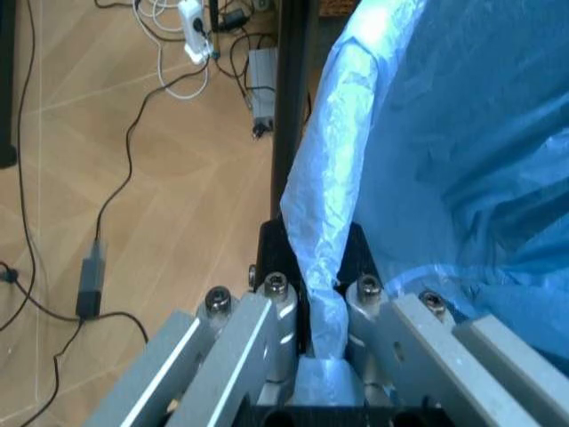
the crinkly light-blue bag at pixel 444,133 depth (from camera) (inches): 7.0
closer one (point 241,74, point 67,198): point 67,198
larger camera distance point 473,285 or point 208,84: point 208,84
point 90,24 distance from viewpoint (inches): 48.3
